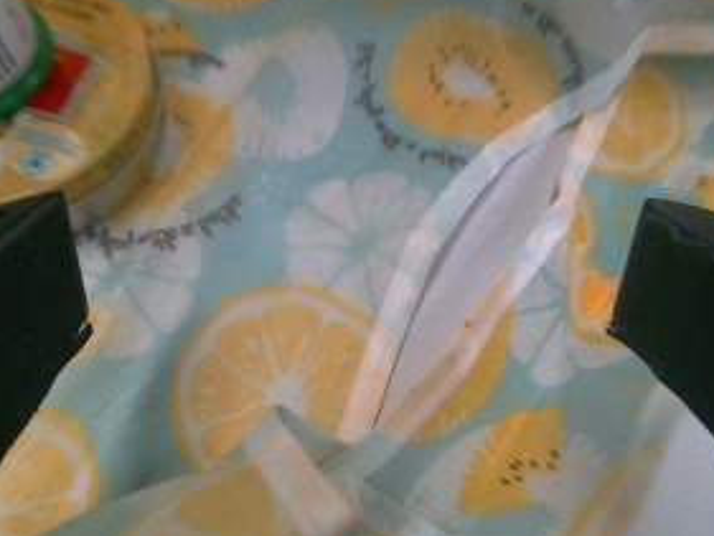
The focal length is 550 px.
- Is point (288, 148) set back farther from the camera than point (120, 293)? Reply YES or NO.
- YES.
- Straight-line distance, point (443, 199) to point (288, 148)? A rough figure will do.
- About 44 mm.
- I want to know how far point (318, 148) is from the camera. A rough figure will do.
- About 152 mm.
